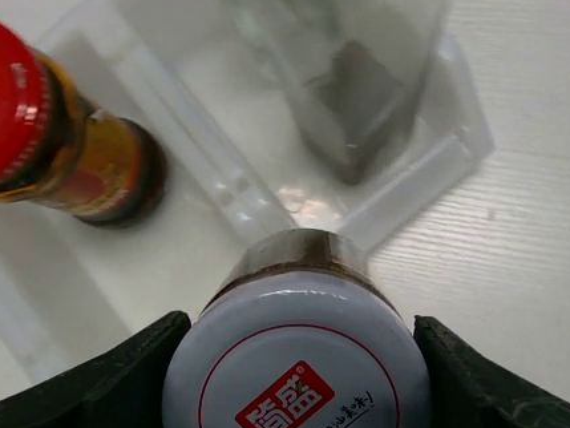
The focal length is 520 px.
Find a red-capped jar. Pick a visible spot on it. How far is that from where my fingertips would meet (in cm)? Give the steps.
Where the fingertips would meet: at (303, 327), depth ≈ 14.9 cm
Red-capped jar: at (3, 129), depth ≈ 18.7 cm
Ahead = object depth - fingertip depth = 18.7 - 14.9 = 3.8 cm
Right of the fingertips ≈ -11.0 cm
Down from the fingertips ≈ -6.7 cm
Total distance = sqrt(ahead^2 + right^2 + down^2) = sqrt(3.8^2 + (-11.0)^2 + (-6.7)^2) = 13.4 cm
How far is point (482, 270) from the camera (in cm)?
30.4
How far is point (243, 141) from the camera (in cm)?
31.6
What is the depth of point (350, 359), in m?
0.10
